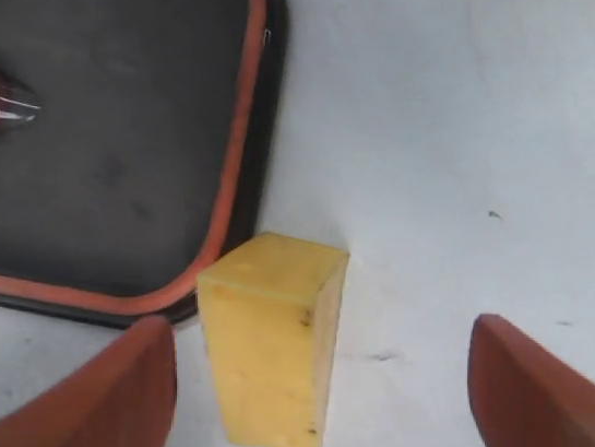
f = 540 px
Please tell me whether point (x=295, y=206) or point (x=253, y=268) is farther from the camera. point (x=295, y=206)
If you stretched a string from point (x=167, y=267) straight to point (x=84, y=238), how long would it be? 3.8 centimetres
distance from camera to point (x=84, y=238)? 21.6 centimetres
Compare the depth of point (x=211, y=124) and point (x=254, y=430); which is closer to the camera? point (x=254, y=430)
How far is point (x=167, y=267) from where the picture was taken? 20.5 centimetres
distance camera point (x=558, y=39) 18.5 centimetres
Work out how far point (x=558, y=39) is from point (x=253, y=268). 13.2 centimetres
